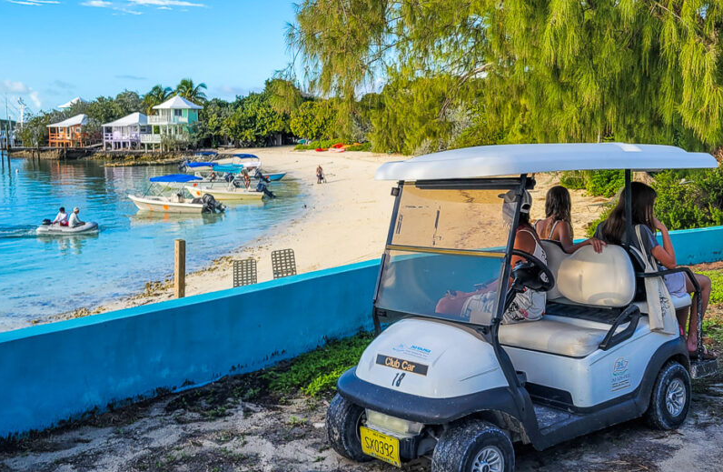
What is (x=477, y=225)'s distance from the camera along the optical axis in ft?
14.9

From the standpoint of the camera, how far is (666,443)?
5197 millimetres

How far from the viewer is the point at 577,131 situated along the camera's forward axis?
1112 centimetres

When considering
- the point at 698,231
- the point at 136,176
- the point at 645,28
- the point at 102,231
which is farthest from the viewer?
the point at 136,176

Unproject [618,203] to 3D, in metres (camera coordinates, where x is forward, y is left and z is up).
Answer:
(5.59, -1.96, 0.25)

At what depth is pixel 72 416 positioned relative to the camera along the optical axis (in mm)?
5667

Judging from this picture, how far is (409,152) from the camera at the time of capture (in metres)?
12.8

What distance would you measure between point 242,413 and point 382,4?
7513 mm

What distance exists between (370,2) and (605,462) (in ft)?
26.9

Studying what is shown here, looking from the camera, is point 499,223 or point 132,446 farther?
point 132,446

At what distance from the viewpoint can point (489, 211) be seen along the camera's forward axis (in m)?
4.49

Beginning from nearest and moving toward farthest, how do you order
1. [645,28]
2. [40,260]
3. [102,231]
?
1. [645,28]
2. [40,260]
3. [102,231]

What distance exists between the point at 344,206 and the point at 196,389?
1259 inches

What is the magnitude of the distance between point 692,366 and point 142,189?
53604 millimetres

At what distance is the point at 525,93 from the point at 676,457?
763 centimetres

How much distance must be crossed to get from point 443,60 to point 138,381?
825cm

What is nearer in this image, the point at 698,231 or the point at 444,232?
the point at 444,232

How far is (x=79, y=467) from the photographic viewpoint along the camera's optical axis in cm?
491

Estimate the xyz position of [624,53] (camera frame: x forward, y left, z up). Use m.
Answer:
(10.51, -3.79, 2.64)

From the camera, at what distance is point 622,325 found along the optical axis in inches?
199

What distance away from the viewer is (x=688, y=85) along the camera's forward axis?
32.5ft

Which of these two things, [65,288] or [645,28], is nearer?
[645,28]

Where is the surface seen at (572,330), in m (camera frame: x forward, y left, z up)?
(4.95, -1.42, -0.63)
